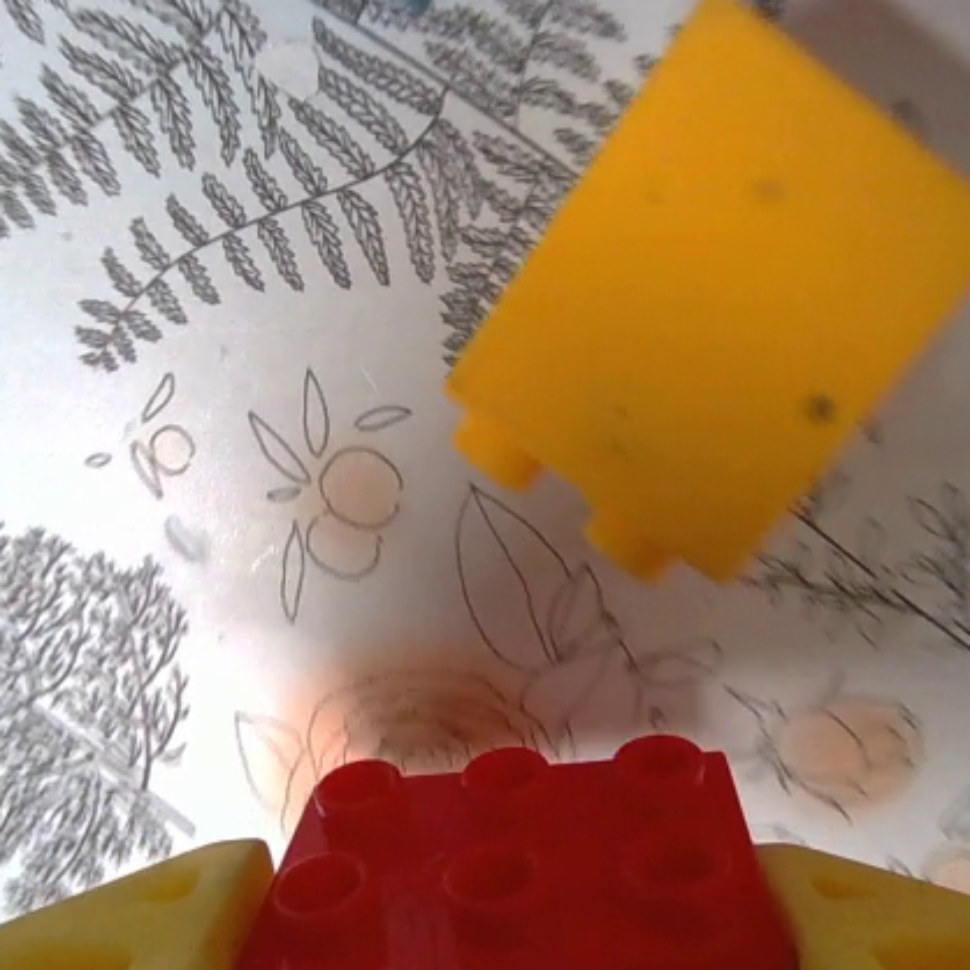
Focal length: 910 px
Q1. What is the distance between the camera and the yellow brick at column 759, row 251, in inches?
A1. The camera sees the yellow brick at column 759, row 251 at a depth of 2.9 inches.

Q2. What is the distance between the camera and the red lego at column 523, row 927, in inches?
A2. The camera sees the red lego at column 523, row 927 at a depth of 3.0 inches.

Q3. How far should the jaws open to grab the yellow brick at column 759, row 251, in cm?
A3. The yellow brick at column 759, row 251 is roughly 3.8 centimetres across.

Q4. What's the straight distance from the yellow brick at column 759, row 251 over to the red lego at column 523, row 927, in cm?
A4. As the crow flies, the yellow brick at column 759, row 251 to the red lego at column 523, row 927 is 6.0 centimetres.

